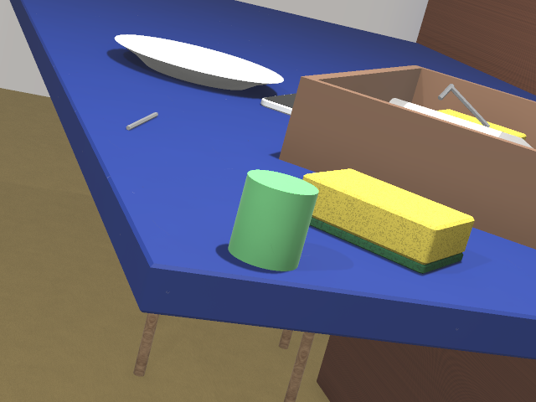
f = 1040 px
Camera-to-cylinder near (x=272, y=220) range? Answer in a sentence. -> The camera sees the cylinder near (x=272, y=220) at a depth of 60.8 centimetres.
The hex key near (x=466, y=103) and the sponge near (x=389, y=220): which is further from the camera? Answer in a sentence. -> Depth comparison of the hex key near (x=466, y=103) and the sponge near (x=389, y=220): the farther is the hex key.
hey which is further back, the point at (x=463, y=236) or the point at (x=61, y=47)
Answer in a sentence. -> Between the point at (x=61, y=47) and the point at (x=463, y=236), the one that lies farther from the camera is the point at (x=61, y=47).
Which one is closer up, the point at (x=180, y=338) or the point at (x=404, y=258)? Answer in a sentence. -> Of the point at (x=180, y=338) and the point at (x=404, y=258), the one in front from the camera's view is the point at (x=404, y=258).
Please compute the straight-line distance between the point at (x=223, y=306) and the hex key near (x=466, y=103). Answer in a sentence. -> Taking depth into account, the point at (x=223, y=306) and the hex key near (x=466, y=103) are 59.2 centimetres apart.
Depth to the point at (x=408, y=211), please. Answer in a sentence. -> The photo places the point at (x=408, y=211) at a depth of 70.1 centimetres.
